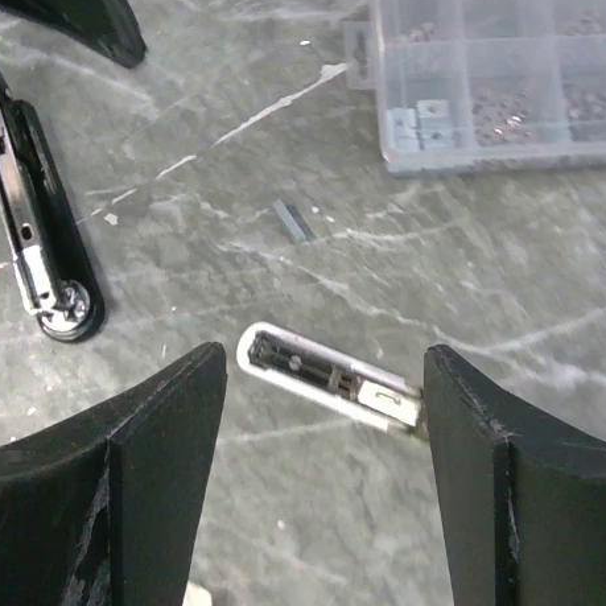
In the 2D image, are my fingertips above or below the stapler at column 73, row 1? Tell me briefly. In the 2D image, the fingertips are below the stapler at column 73, row 1.
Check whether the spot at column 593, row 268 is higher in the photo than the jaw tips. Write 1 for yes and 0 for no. 1.
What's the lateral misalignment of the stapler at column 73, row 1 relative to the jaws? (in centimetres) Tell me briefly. Around 9.1 centimetres to the left.
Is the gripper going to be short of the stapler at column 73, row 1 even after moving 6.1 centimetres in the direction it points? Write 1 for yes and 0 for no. 1
